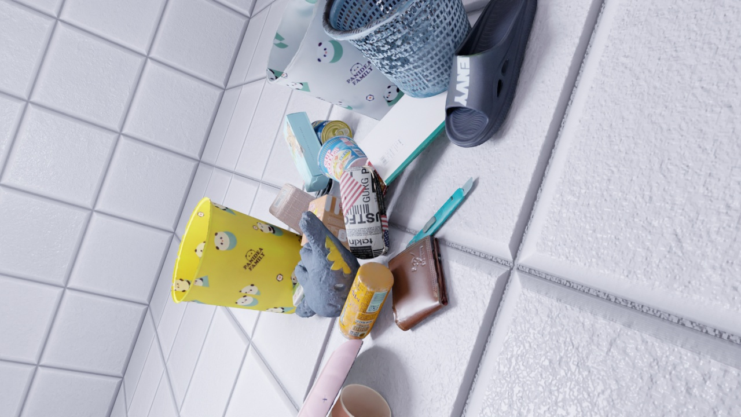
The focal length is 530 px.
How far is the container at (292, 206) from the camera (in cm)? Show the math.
Edge pixels: (285, 184), (302, 234)
True span ~ 11.6 cm
Span in the image = sqrt((302 - 285)**2 + (234 - 184)**2) = 53 px
Distance from the camera = focal length * true span / span in the image = 530 * 11.6 / 53 = 116.0 cm
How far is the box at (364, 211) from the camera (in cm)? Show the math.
Edge pixels: (357, 166), (370, 258)
True span ~ 16.4 cm
Span in the image = sqrt((370 - 357)**2 + (258 - 166)**2) = 93 px
Distance from the camera = focal length * true span / span in the image = 530 * 16.4 / 93 = 93.5 cm
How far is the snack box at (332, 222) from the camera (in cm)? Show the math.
Edge pixels: (310, 201), (348, 250)
True span ~ 12.1 cm
Span in the image = sqrt((348 - 310)**2 + (250 - 201)**2) = 62 px
Distance from the camera = focal length * true span / span in the image = 530 * 12.1 / 62 = 103.4 cm
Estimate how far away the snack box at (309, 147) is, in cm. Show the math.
Edge pixels: (292, 113), (321, 190)
True span ~ 18.7 cm
Span in the image = sqrt((321 - 292)**2 + (190 - 113)**2) = 82 px
Distance from the camera = focal length * true span / span in the image = 530 * 18.7 / 82 = 120.9 cm
